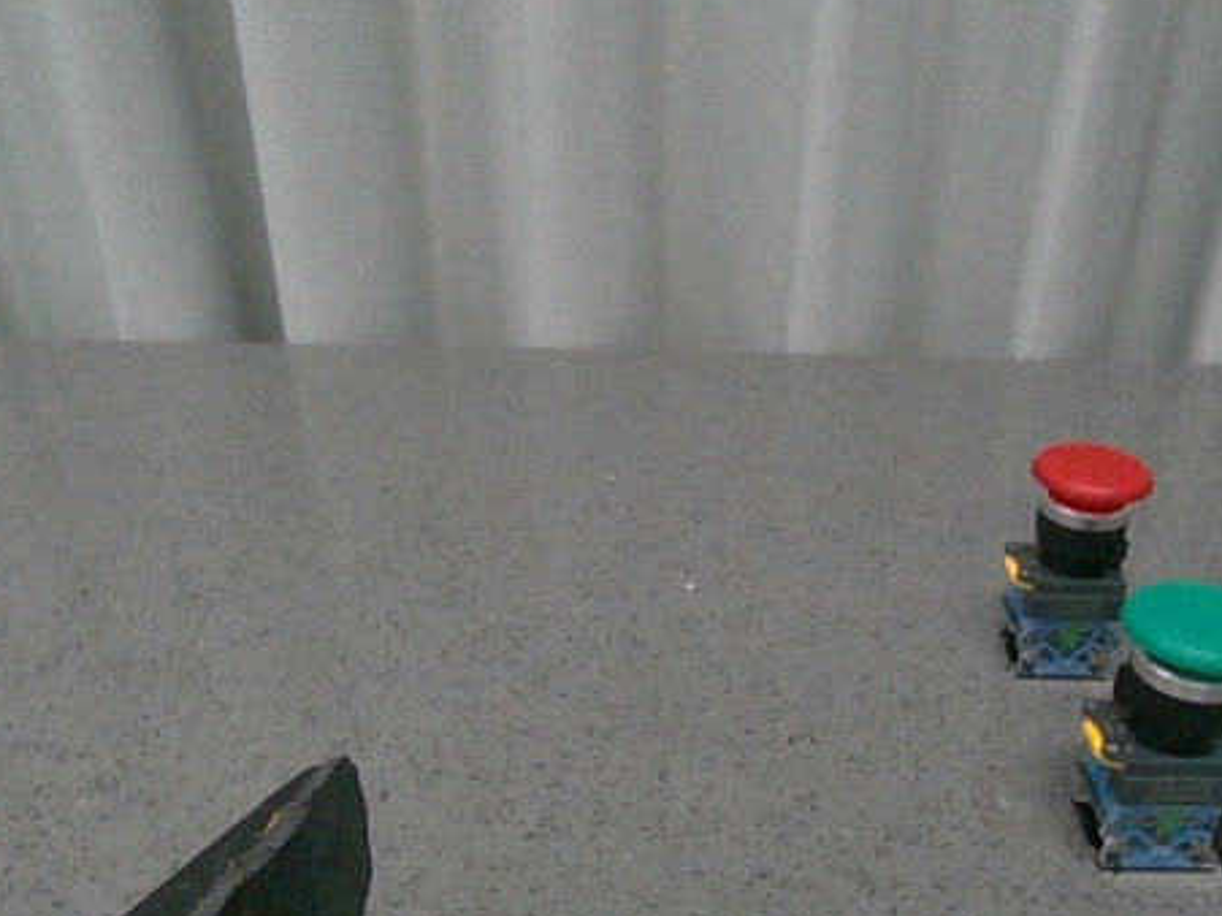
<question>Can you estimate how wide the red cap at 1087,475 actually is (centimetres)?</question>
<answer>It measures about 3.6 cm.</answer>
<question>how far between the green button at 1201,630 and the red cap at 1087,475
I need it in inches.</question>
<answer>3.6 in or so.</answer>
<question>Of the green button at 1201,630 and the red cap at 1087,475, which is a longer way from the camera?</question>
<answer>The red cap, by depth.</answer>
